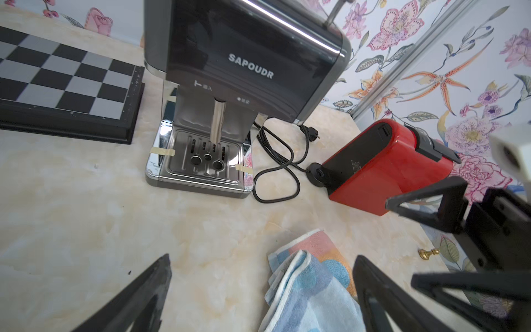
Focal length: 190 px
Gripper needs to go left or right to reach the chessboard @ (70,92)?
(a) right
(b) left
b
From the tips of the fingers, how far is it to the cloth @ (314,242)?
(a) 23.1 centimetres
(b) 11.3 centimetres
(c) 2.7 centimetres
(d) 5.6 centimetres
a
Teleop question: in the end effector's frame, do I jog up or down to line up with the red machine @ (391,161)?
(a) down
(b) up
a
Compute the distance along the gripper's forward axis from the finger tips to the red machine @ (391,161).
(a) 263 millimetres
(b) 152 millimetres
a
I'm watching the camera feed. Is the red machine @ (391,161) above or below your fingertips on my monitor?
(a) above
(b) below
a
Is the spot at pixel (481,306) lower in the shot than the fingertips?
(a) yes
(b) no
a
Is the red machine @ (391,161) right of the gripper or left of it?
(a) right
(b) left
a
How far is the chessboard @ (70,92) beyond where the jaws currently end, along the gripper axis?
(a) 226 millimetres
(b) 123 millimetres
a
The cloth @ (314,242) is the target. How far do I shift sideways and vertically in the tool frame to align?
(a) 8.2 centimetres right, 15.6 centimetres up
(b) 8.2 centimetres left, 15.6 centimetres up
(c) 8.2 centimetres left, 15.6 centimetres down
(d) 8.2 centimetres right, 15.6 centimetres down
d
